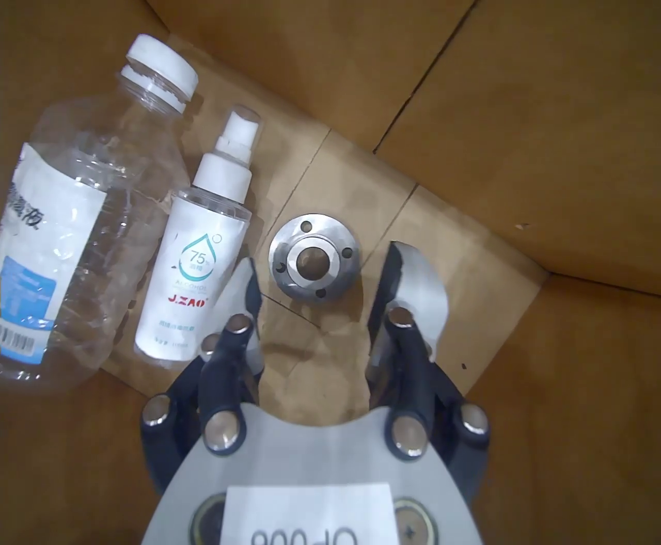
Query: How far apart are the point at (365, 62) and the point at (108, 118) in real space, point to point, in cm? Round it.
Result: 12
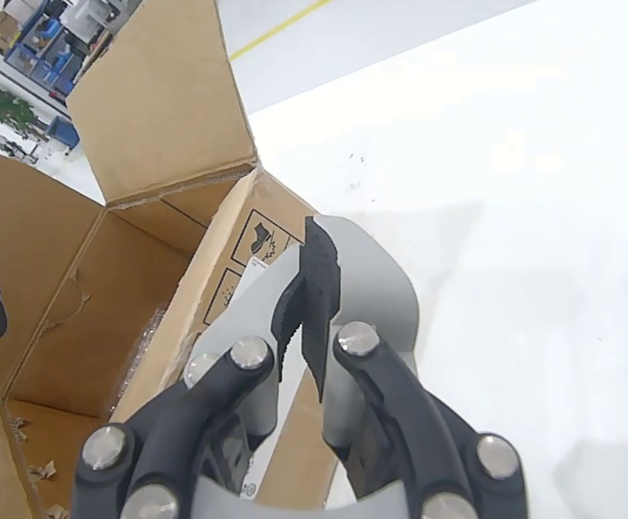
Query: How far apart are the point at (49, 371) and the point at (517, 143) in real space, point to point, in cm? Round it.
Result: 50
